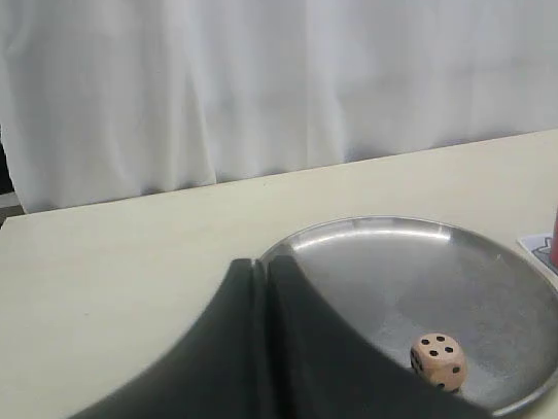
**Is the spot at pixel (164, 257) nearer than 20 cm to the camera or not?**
no

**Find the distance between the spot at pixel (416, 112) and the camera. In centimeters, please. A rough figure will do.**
72 cm

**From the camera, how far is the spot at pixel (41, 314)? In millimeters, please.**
468 mm

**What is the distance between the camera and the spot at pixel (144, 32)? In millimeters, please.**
577 mm

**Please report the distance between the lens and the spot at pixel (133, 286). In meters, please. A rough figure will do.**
0.50 m

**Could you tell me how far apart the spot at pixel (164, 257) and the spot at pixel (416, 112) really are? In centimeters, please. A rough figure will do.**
41 cm

